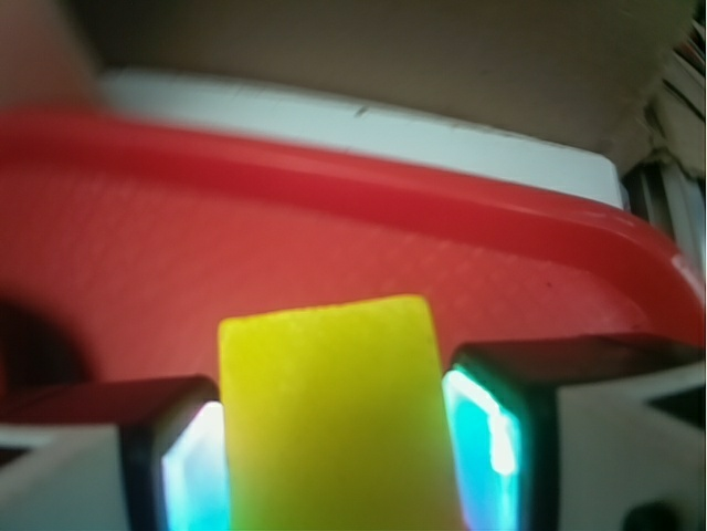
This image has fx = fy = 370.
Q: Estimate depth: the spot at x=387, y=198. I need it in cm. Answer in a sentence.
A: Looking through the camera, the spot at x=387, y=198 is about 12 centimeters away.
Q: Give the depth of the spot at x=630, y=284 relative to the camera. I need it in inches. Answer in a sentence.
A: The spot at x=630, y=284 is at a depth of 5 inches.
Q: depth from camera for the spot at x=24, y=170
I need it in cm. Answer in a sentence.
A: The range from the camera to the spot at x=24, y=170 is 13 centimeters.
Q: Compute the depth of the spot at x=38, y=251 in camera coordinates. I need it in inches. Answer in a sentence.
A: Looking through the camera, the spot at x=38, y=251 is about 5 inches away.
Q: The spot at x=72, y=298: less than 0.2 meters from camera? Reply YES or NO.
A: YES
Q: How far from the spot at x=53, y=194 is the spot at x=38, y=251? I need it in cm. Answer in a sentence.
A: The vector from the spot at x=38, y=251 to the spot at x=53, y=194 has a length of 2 centimeters.
